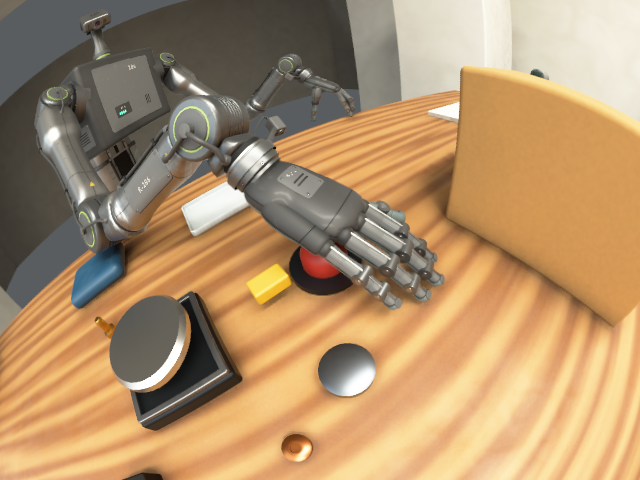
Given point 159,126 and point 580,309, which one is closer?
point 580,309

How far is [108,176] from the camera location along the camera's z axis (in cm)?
65.0

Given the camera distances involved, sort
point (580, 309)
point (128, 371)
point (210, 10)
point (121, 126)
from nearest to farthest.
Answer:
point (128, 371) → point (580, 309) → point (121, 126) → point (210, 10)

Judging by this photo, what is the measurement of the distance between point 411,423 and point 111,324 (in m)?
0.415

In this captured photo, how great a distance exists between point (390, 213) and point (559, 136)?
21.9 cm

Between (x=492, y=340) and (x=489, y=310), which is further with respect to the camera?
(x=489, y=310)

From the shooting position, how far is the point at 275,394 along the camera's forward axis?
19.6cm

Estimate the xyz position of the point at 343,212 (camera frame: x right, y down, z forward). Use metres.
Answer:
(0.023, -0.026, 0.233)

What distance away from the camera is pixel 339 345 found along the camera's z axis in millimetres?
214

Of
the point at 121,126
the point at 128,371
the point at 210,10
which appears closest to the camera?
the point at 128,371

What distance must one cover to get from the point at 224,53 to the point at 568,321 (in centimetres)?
610.1

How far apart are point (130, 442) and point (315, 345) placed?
0.843 feet

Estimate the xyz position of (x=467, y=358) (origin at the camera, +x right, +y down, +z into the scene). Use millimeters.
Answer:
(143, 115, 187)

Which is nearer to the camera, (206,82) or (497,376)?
(497,376)

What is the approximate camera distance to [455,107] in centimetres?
75.7

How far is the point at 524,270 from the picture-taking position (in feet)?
0.785

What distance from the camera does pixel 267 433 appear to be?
0.550ft

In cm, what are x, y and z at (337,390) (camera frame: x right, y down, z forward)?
(1.5, 12.8, 18.1)

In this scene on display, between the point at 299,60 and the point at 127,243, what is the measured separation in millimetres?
774

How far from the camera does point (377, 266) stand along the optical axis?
0.232 metres

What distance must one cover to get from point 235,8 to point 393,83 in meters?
4.152

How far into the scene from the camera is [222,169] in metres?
0.236

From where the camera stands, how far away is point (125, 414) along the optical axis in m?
0.172
